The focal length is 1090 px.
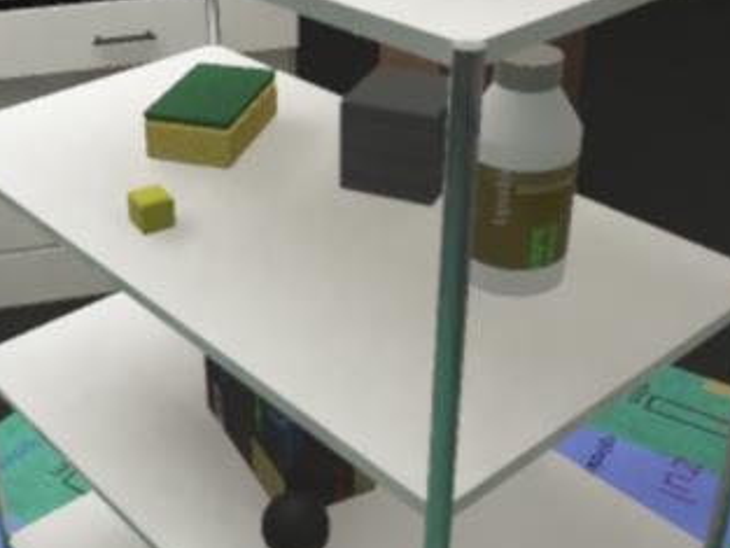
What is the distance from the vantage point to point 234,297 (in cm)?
53.3

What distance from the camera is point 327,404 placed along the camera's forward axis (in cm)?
46.6

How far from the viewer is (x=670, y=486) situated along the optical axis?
978 millimetres

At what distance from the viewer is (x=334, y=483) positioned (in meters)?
0.664

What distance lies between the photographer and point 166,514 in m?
0.662

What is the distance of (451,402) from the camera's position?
0.383m

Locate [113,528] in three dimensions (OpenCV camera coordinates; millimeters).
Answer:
(-208, 210, 898)

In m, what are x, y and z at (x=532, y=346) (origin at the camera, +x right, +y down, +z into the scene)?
(0.075, 0.032, 0.506)

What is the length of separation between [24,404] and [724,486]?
17.53 inches

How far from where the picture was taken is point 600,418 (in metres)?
1.051

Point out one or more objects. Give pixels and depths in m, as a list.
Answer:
- cube (150, 208): 0.574 m
- block (395, 136): 0.598 m

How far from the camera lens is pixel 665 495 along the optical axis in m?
0.968
